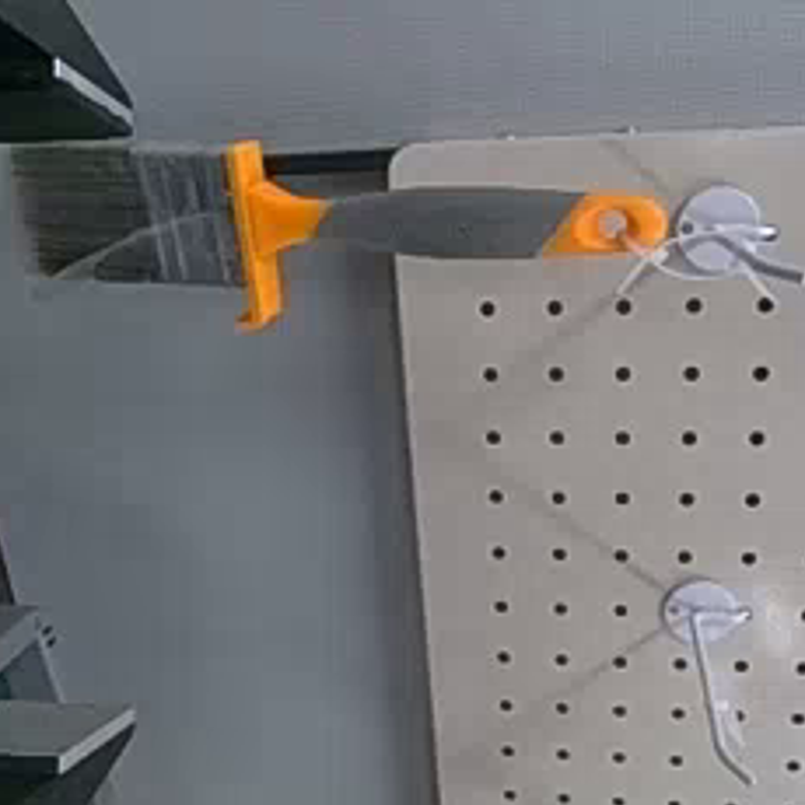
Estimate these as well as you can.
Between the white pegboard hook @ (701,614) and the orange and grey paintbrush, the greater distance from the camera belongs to the white pegboard hook.
